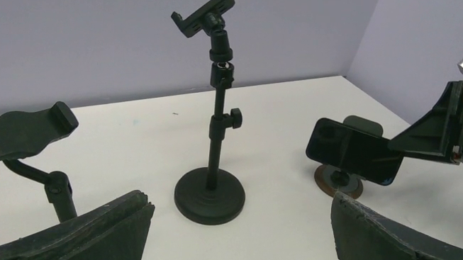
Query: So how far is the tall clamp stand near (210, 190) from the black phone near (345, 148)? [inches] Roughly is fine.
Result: 9 in
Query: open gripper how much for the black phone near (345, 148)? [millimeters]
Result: 71 mm
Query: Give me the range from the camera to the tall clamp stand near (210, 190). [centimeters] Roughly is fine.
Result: 48 cm
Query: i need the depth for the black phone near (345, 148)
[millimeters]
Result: 514 mm
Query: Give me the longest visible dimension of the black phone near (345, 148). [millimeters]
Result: 150 mm
